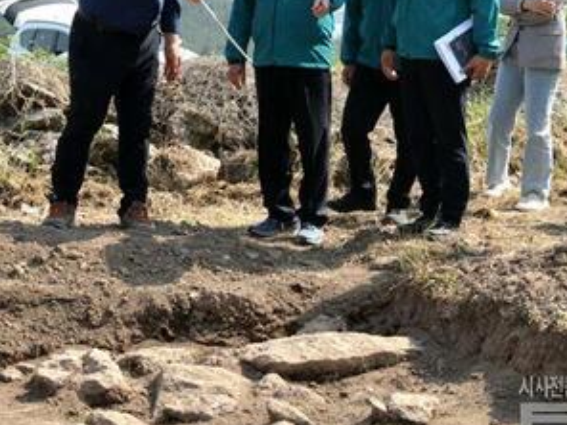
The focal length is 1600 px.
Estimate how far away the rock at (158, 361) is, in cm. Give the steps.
Opposite edges: (122, 369), (192, 347)
Physical size: about 28.9 cm
Size in the image = sqrt((192 - 122)^2 + (369 - 347)^2) = 73 px
Depth = focal length * physical size / size in the image = 1600 * 28.9 / 73 = 633.4 cm
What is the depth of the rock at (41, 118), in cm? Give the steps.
Opposite edges: (18, 120), (65, 120)
Physical size: about 27.8 cm
Size in the image = 65 - 18 = 47 px
Depth = focal length * physical size / size in the image = 1600 * 27.8 / 47 = 946.4 cm
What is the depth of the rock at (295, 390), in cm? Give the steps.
Opposite edges: (256, 384), (326, 400)
Physical size: about 26.2 cm
Size in the image = sqrt((326 - 256)^2 + (400 - 384)^2) = 72 px
Depth = focal length * physical size / size in the image = 1600 * 26.2 / 72 = 582.2 cm
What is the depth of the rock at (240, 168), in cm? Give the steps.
Opposite edges: (219, 168), (258, 168)
Physical size: about 22.6 cm
Size in the image = 258 - 219 = 39 px
Depth = focal length * physical size / size in the image = 1600 * 22.6 / 39 = 927.2 cm
